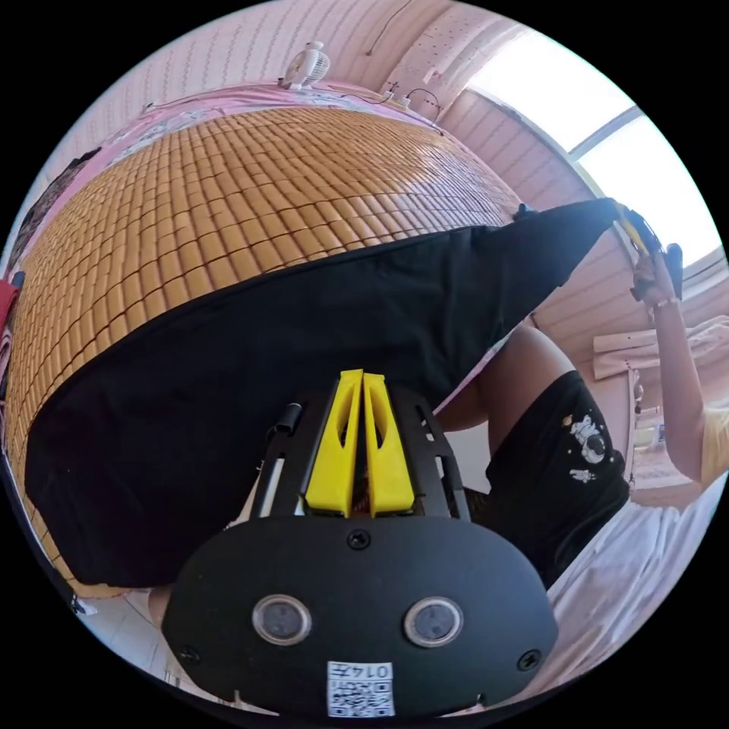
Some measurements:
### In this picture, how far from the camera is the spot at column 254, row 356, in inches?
about 6.0 inches

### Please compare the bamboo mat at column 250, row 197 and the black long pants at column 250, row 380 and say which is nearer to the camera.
the black long pants

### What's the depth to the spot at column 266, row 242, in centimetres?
about 18.0 centimetres

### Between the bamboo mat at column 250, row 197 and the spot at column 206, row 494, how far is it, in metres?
about 0.318 metres

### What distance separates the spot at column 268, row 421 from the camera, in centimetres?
about 15.0 centimetres

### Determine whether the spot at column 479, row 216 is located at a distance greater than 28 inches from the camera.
nope

